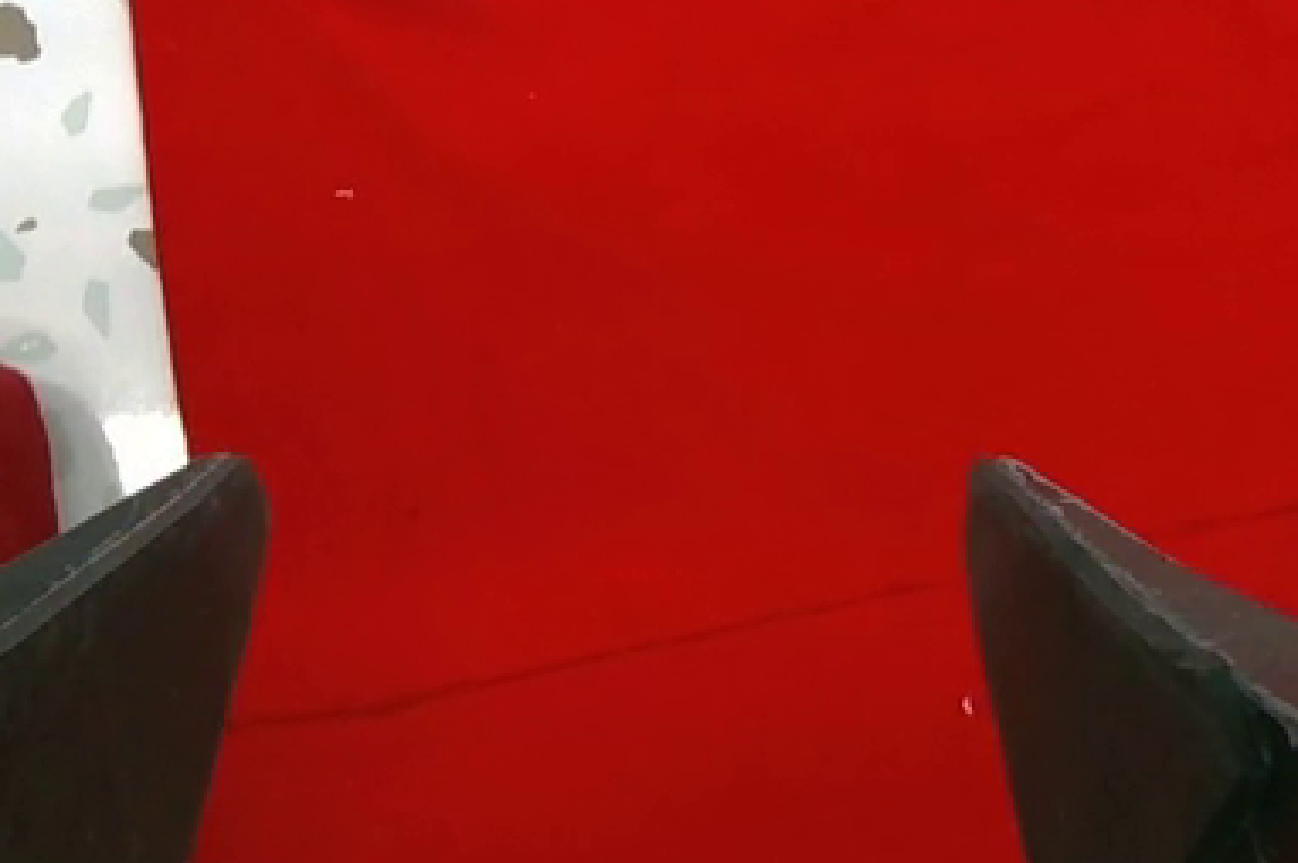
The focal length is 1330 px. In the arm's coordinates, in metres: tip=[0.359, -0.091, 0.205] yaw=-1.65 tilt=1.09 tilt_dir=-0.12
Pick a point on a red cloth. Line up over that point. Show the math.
Red cloth: pixel (1275, 178)
Spot straight below the gripper: (578, 549)
Error right in the picture ≈ 0.195 m
Error up in the picture ≈ 0.103 m
Picture right, in the arm's axes = (cos(yaw), sin(yaw)) = (cos(-1.65), sin(-1.65)) = (-0.079, -0.997)
Picture up, in the arm's axes = (-sin(yaw), cos(yaw)) = (0.997, -0.079)
Move = error right × picture right + error up × picture up = 0.195 × (-0.079, -0.997) + 0.103 × (0.997, -0.079) = (0.087, -0.203) m
Goal = tip + move = (0.359, -0.091) + (0.087, -0.203) = (0.446, -0.294) m
Distance to move = √(0.087² + (-0.203)²) = 0.221 m
Lined up before the move (within 0.02 m)? 0.221 ≥ 0.02, so no
